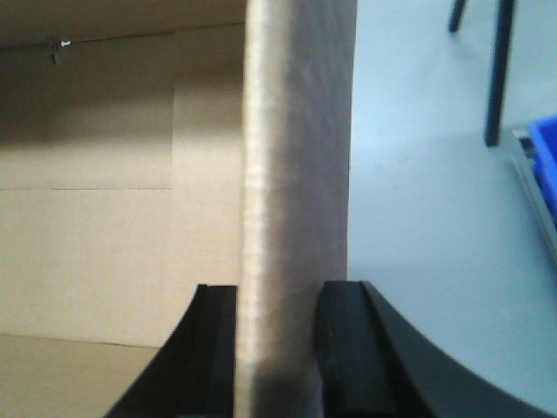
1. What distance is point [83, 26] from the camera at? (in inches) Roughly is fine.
13 inches.
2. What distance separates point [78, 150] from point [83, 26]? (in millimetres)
It's about 95 millimetres.
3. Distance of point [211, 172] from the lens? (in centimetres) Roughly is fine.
Its depth is about 33 centimetres.
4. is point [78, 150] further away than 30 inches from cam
No.
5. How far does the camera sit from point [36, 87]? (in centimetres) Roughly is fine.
Maybe 39 centimetres.
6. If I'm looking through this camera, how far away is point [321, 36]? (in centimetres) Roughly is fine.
Approximately 12 centimetres.
